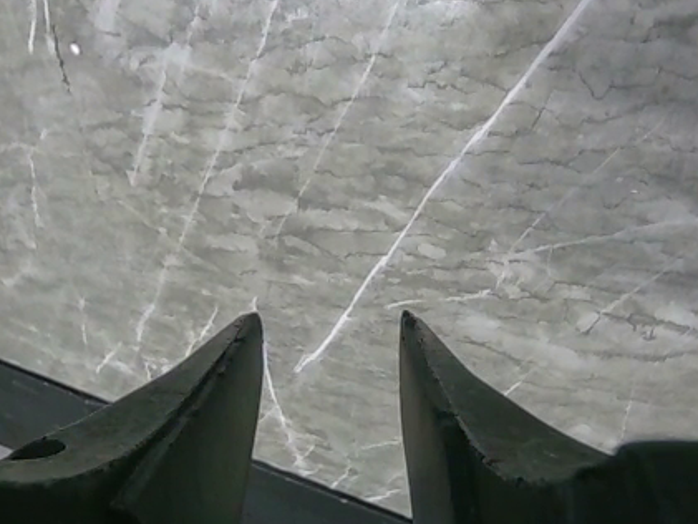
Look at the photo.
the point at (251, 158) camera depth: 242 mm
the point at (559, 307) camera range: 236 mm
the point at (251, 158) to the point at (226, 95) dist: 26 mm
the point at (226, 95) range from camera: 227 mm
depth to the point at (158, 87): 236 mm
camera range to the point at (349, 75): 205 mm
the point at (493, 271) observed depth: 236 mm
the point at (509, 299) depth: 242 mm
